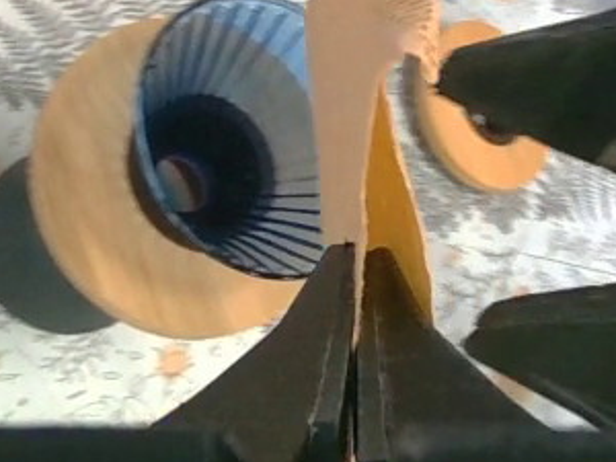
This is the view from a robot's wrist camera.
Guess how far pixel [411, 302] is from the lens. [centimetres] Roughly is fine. 12 cm
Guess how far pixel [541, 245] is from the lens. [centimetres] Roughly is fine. 63 cm
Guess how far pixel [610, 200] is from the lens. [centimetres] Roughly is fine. 69 cm
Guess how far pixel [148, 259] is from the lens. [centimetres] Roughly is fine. 31 cm
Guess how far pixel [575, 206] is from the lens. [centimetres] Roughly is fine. 66 cm
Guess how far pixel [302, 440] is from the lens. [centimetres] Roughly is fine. 7 cm
